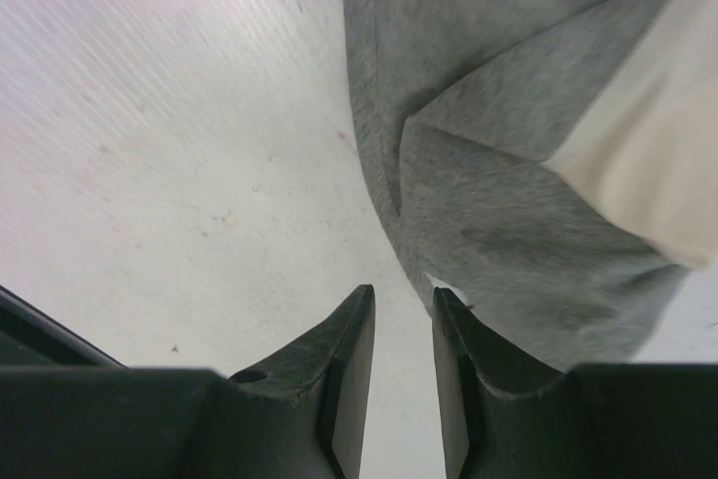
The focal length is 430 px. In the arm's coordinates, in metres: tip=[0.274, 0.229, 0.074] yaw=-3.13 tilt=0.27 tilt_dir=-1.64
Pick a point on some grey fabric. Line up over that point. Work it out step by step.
Grey fabric: at (480, 75)
Going straight down, the gripper lands at: (400, 219)
Error right in the image ≈ 0.028 m
Error up in the image ≈ 0.062 m
Image right, in the arm's axes = (cos(yaw), sin(yaw)) = (cos(-3.13), sin(-3.13)) = (-1.000, -0.012)
Image up, in the arm's axes = (-sin(yaw), cos(yaw)) = (0.012, -1.000)
Move = error right * image right + error up * image up = 0.028 * (-1.000, -0.012) + 0.062 * (0.012, -1.000) = (-0.027, -0.062) m
New position = tip + move = (0.274, 0.229) + (-0.027, -0.062) = (0.247, 0.167) m
Length of the move = sqrt((-0.027)^2 + (-0.062)^2) = 0.068 m
Lined up before moving (within 0.02 m)? 0.068 >= 0.02, so no
